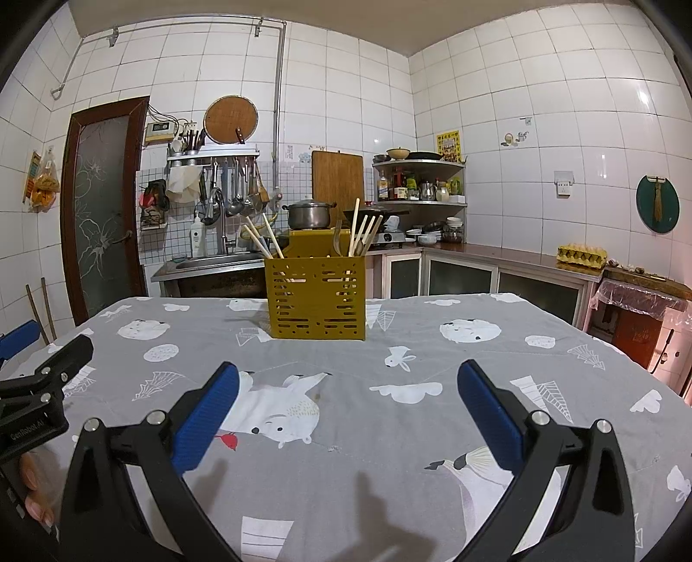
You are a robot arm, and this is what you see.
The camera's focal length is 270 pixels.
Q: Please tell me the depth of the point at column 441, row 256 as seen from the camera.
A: 1.54 m
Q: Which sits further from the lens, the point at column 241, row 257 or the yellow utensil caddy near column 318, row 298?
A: the point at column 241, row 257
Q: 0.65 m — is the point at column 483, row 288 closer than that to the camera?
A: no
